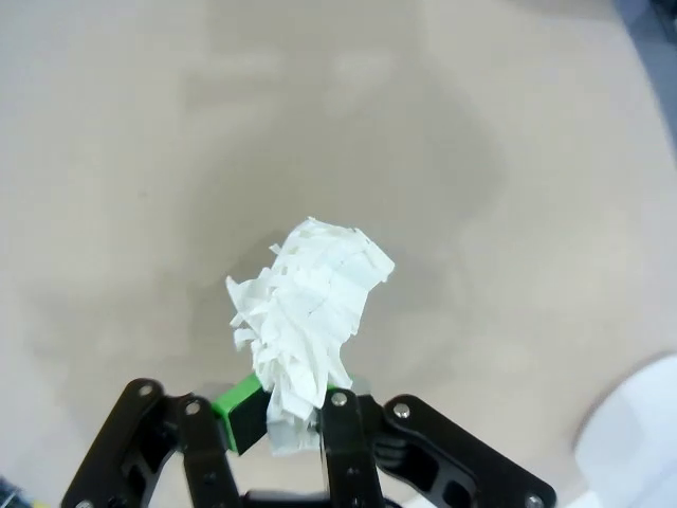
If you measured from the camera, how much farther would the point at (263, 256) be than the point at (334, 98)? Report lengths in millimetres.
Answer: 27 mm.
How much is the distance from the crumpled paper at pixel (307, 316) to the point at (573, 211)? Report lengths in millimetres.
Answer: 141 mm.
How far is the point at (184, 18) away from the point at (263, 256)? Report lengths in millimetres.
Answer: 102 mm.
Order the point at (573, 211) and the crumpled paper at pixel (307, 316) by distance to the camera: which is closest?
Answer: The crumpled paper at pixel (307, 316).
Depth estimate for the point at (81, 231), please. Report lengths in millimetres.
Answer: 146 mm.
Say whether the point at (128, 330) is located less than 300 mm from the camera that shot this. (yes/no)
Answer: Yes.
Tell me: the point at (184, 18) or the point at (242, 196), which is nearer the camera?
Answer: The point at (184, 18).
